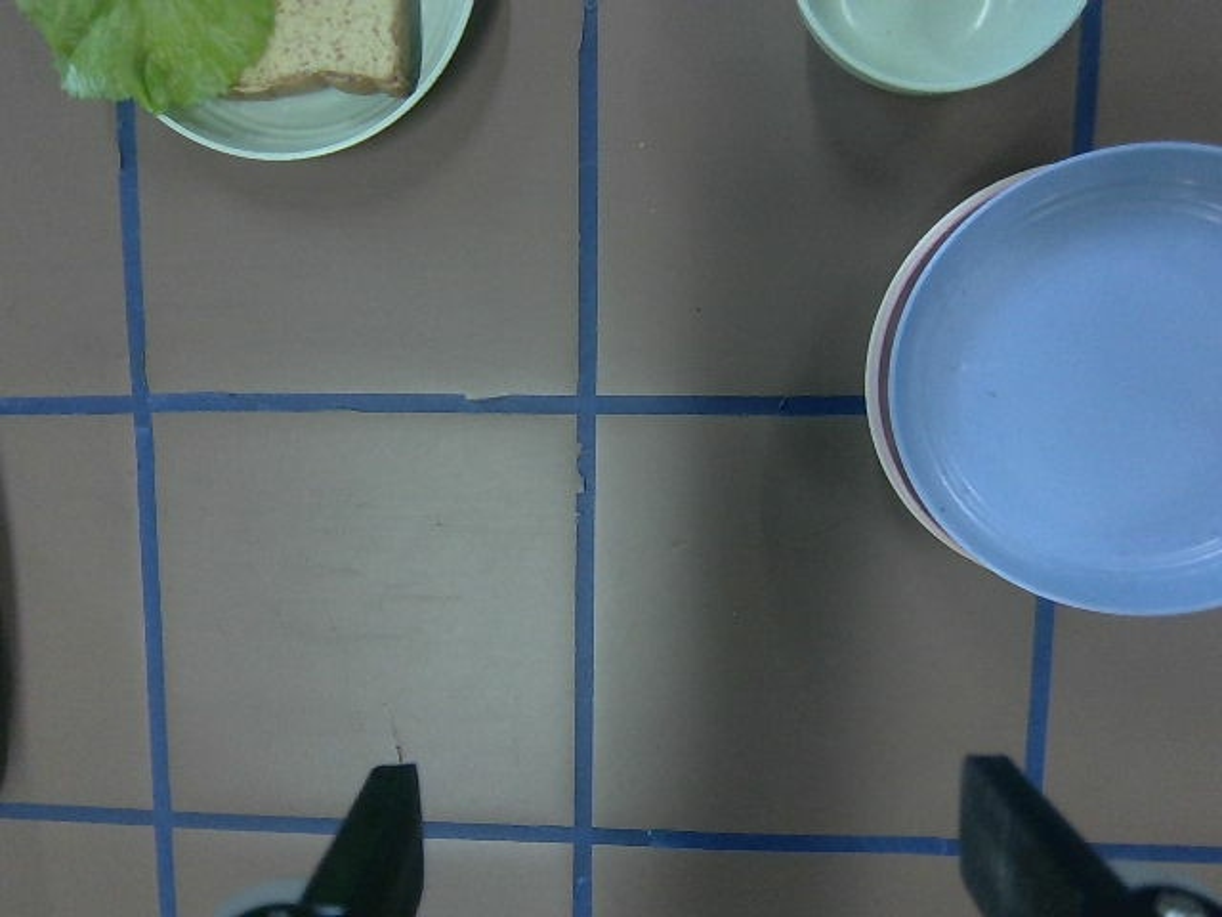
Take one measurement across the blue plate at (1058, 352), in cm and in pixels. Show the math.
Actual size ≈ 20.1 cm
Opposite edges: (1055, 165), (1055, 598)
Size in the image = 598 - 165 = 433 px
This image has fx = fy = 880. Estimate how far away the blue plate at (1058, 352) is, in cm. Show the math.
Distance = focal length × actual size / size in the image = 880 × 20.1 / 433 = 40.8 cm
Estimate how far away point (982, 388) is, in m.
0.441
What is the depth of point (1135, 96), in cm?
43.0
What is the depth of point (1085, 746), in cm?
46.9
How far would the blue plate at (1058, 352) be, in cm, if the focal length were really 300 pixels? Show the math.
Distance = focal length × actual size / size in the image = 300 × 20.1 / 433 = 13.9 cm
